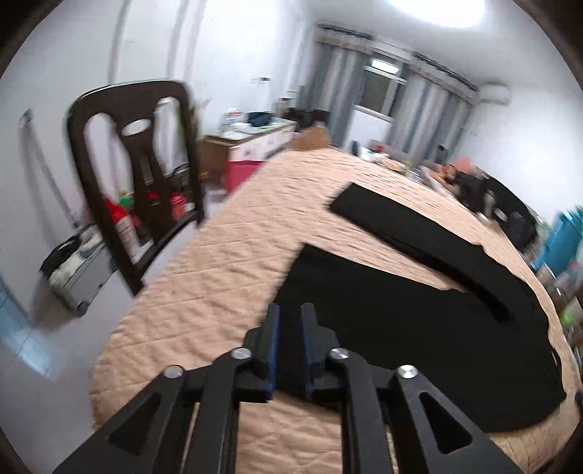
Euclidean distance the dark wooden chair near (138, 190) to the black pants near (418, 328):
22 inches
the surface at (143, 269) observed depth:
18 inches
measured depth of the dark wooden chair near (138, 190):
16 inches
